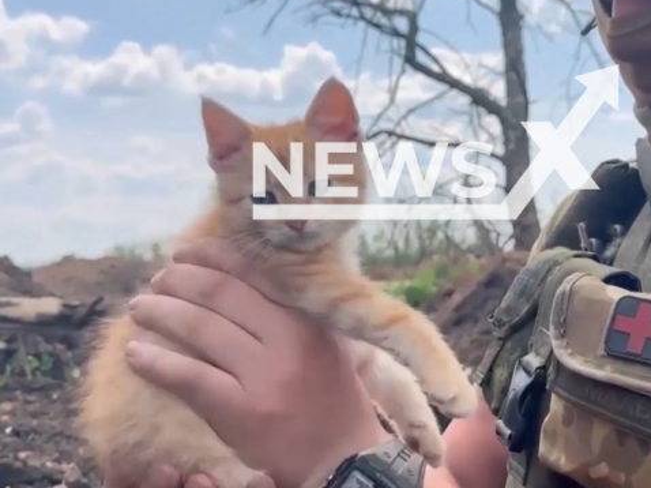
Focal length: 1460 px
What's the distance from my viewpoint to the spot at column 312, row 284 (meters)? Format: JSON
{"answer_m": 1.051}
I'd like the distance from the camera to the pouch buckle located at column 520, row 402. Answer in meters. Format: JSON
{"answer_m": 1.025}
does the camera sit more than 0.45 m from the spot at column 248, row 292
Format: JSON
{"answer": true}
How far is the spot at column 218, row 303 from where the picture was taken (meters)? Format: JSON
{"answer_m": 1.029}
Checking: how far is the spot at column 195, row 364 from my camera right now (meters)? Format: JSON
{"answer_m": 1.009}
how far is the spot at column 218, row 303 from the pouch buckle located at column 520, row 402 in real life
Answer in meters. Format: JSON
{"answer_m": 0.225}
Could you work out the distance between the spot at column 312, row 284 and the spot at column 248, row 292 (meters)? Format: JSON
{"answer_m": 0.046}
